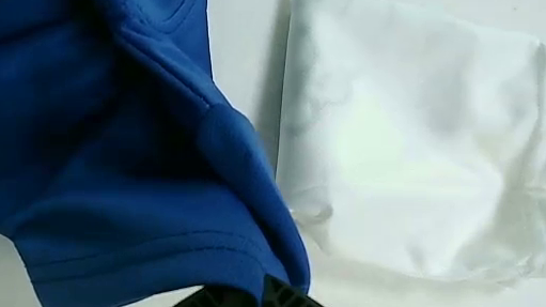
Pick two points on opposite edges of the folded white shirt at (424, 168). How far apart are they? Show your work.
Actual size ≈ 13.4 cm
Edges: (414, 276), (441, 12)
Size in the image = √((441 − 414)² + (276 − 12)²) = 265 px
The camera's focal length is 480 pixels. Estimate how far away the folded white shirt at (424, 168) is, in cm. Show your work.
Distance = focal length × actual size / size in the image = 480 × 13.4 / 265 = 24.3 cm
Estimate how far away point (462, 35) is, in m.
0.247
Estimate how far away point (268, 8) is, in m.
0.239
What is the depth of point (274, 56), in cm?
23.9
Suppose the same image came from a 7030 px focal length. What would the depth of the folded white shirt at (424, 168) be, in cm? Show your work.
Distance = focal length × actual size / size in the image = 7030 × 13.4 / 265 = 355.5 cm
